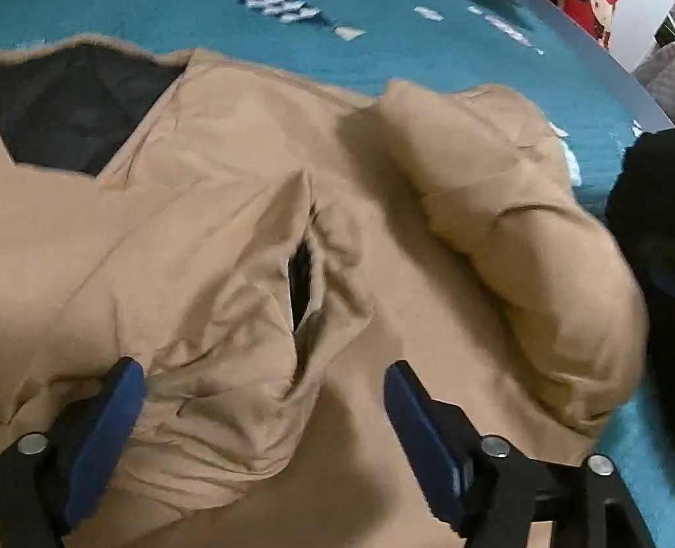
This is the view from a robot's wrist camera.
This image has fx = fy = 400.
At what distance from the camera does the surface at (165, 173) appear? 156 mm.
From where this photo was taken, how far away is the surface at (264, 416)? 124 mm.
What distance is the surface at (12, 95) from the camera at? 143 mm.
How far is the surface at (347, 542) from where the picture was taken? 119 mm.
Distance of the surface at (283, 462) from camera < 86 mm? (yes/no) No.
Roughly how far is the surface at (264, 416) from the surface at (499, 87) in the actual scene? 387 mm.
